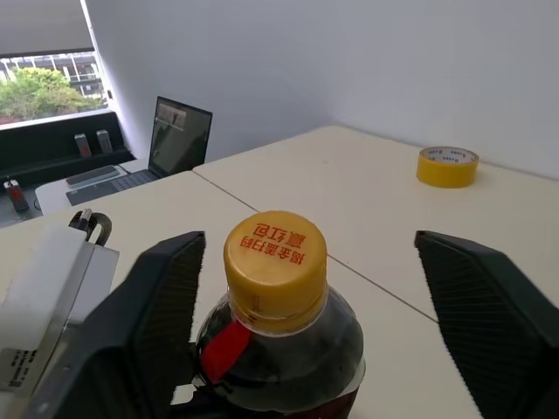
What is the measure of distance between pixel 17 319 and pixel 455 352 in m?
0.110

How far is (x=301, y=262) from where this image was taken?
8.8cm

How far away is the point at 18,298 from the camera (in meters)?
0.090

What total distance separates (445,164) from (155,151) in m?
0.726

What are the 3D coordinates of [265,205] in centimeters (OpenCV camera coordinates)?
(-1.4, -0.6, 51.4)

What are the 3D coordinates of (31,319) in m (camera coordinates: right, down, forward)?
(-0.063, 0.029, 0.089)

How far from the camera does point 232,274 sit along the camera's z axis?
3.49 inches

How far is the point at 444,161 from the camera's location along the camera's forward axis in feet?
1.715

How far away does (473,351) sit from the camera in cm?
7.5

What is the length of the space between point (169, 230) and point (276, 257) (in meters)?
0.405

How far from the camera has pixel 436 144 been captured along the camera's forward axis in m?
0.650

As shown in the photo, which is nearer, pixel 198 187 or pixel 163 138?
pixel 198 187

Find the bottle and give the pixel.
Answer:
[277, 349]

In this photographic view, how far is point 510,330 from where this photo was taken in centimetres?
6.5

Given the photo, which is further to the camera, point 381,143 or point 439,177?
point 381,143

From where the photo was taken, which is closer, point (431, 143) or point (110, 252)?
point (110, 252)

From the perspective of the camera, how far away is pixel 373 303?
32.5 centimetres

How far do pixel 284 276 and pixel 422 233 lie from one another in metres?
0.044

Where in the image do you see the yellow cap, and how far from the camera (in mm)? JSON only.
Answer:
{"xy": [275, 257], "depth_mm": 89}
